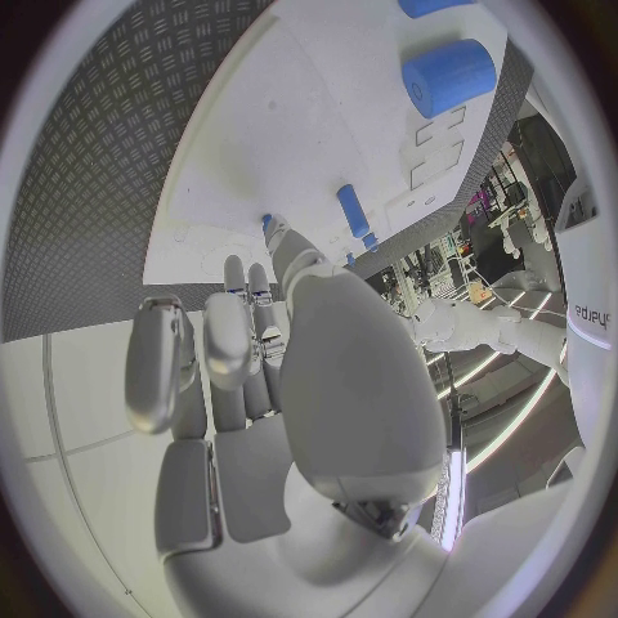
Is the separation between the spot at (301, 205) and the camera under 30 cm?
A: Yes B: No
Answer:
A
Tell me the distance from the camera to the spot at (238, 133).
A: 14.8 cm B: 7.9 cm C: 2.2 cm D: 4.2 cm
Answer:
B
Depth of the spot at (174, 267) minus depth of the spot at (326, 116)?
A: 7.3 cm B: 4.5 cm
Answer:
A
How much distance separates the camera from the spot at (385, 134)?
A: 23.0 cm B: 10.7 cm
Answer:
B
